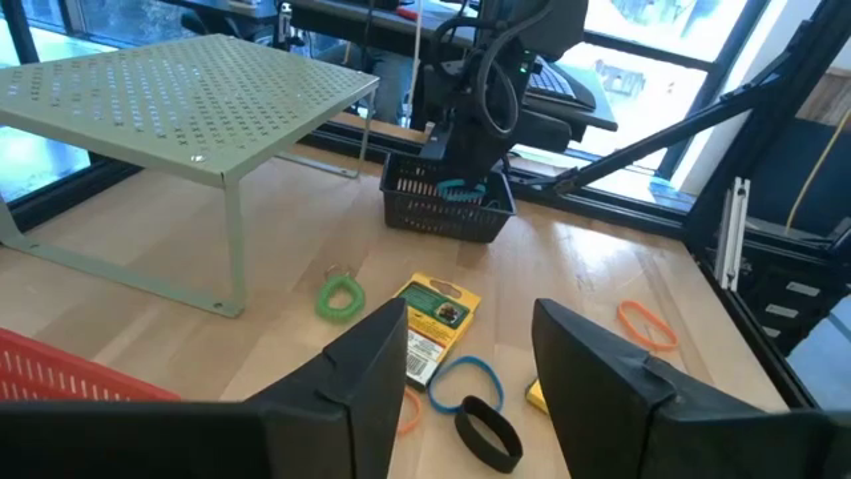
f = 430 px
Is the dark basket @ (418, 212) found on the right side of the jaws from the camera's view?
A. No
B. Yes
A

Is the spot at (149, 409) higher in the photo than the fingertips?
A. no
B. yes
A

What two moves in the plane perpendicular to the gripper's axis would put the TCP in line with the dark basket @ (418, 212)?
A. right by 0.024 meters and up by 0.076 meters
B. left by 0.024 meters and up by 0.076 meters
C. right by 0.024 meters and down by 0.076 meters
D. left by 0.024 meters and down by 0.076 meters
D

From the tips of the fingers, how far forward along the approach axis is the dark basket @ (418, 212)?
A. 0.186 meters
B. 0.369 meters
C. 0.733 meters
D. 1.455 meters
B

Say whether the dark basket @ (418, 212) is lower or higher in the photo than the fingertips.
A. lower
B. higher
B

